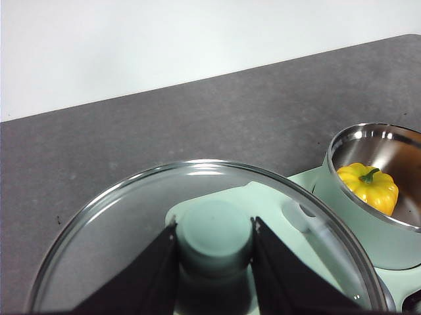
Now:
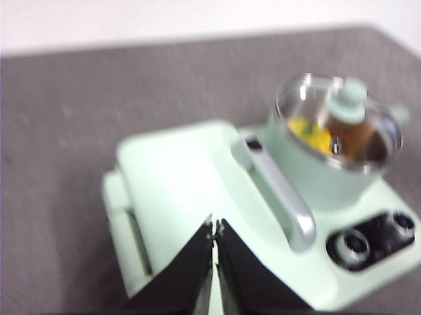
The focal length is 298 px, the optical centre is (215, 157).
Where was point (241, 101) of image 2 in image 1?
[284, 137]
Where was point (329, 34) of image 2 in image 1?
[372, 52]
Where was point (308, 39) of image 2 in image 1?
[350, 60]
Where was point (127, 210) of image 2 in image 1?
hidden
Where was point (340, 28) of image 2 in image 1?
[384, 44]
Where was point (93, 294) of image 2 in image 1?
out of view
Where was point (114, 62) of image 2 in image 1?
[155, 107]
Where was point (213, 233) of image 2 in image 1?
on the gripper
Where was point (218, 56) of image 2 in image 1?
[257, 89]
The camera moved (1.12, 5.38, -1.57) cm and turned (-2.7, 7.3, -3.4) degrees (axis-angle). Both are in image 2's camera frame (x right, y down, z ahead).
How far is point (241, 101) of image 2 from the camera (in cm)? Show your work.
Same point in image 1: (284, 137)
Lens distortion: small
With the camera's turn undone = (284, 137) rotated by (2.7, -7.3, 3.4) degrees = (247, 126)
Parallax in y = 126 − 101 = 25 px
Pixels from centre = 126 − 157 = -31 px
Depth = (focal length × move down − pixels from centre × move ahead) ÷ parallax = (298 × 5.38 − (-31) × (-1.57)) ÷ 25 = (1603.24 − 48.67) ÷ 25 = 1554.57 ÷ 25 = 62.2 cm
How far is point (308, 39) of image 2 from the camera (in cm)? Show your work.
Same point in image 1: (350, 60)
Lens distortion: small
With the camera's turn undone = (350, 60) rotated by (2.7, -7.3, 3.4) degrees = (314, 56)
Parallax in y = 56 − 39 = 17 px
Pixels from centre = 56 − 157 = -101 px
Depth = (focal length × move down − pixels from centre × move ahead) ÷ parallax = (298 × 5.38 − (-101) × (-1.57)) ÷ 17 = (1603.24 − 158.57) ÷ 17 = 1444.67 ÷ 17 = 85.0 cm
